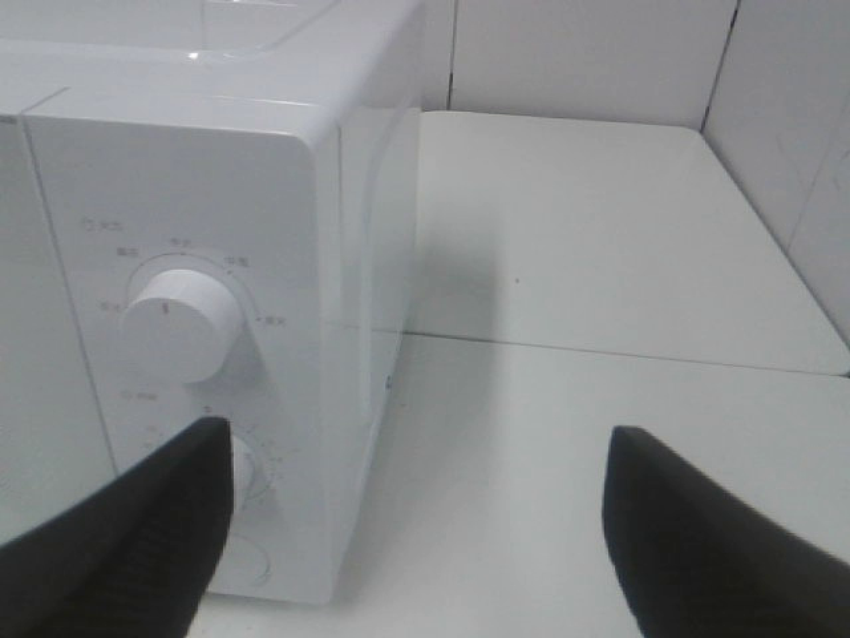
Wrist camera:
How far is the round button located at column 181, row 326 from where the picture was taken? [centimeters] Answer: Approximately 22.6 cm
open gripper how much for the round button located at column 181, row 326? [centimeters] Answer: Approximately 3.5 cm
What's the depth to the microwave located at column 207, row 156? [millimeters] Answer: Approximately 211 mm
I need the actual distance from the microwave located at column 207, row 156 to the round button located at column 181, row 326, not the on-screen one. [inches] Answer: Approximately 2.3 in
